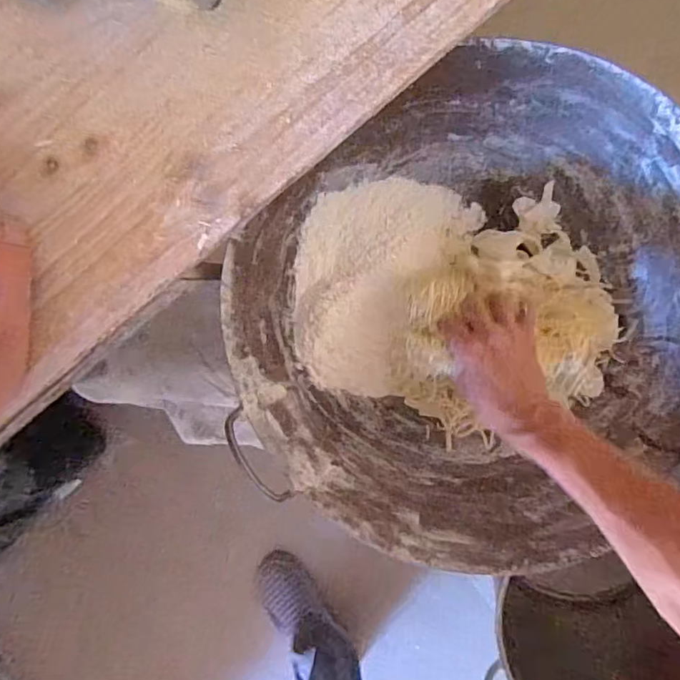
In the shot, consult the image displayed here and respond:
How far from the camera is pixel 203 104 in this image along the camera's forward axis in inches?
12.15

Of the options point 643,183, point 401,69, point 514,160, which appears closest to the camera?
point 401,69

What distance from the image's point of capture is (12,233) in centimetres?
32.3

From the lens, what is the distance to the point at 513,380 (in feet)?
1.677

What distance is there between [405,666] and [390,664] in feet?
0.105

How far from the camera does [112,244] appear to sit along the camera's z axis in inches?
12.84

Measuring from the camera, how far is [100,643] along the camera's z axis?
1235 mm

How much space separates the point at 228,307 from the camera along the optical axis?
0.562m

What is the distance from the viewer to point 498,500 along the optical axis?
592 millimetres

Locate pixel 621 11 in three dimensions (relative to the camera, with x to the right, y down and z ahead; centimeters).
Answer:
(69.7, -81.3, 124.9)

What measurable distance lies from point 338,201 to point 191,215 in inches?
12.78

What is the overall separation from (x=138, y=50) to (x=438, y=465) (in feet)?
1.646

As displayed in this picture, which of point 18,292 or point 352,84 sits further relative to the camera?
point 18,292

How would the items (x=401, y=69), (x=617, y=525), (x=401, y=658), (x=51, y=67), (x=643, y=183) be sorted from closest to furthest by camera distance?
1. (x=401, y=69)
2. (x=51, y=67)
3. (x=617, y=525)
4. (x=643, y=183)
5. (x=401, y=658)

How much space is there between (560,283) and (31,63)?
1.719 feet

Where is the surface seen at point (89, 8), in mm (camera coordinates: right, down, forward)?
(-142, -193, 312)

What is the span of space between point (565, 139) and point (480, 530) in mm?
432

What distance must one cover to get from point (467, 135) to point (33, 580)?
1.179 metres

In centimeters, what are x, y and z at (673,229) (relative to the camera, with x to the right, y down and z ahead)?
(35.4, -11.9, 54.3)

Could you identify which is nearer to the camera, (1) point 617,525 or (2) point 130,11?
(2) point 130,11

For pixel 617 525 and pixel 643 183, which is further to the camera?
pixel 643 183

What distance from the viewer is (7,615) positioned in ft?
3.768

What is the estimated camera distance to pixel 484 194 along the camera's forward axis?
0.645 metres
